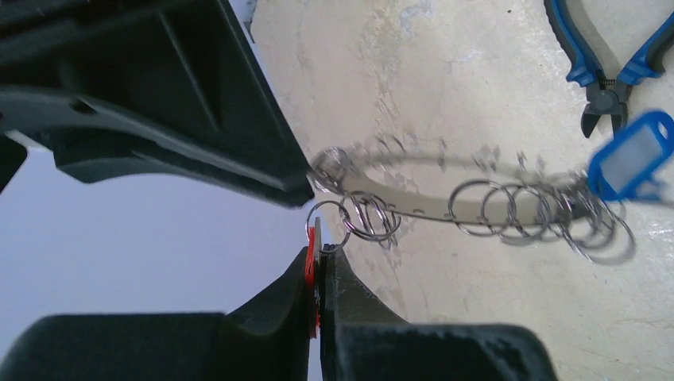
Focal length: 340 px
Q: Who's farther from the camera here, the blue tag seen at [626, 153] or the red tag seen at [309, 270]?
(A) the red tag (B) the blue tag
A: B
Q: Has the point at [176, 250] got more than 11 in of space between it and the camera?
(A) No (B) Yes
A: B
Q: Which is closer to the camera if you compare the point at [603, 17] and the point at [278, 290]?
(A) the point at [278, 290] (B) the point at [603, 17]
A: A
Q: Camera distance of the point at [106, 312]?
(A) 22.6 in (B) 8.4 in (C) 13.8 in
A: A
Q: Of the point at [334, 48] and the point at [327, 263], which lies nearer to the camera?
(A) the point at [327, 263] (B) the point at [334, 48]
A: A
